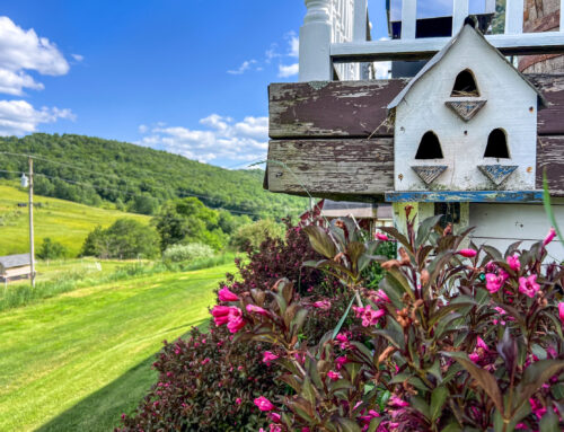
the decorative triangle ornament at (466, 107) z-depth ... 956 mm
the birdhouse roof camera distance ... 950 mm
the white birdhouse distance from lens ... 966 mm
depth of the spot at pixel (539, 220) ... 1037 mm
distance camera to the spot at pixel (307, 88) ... 1065 mm
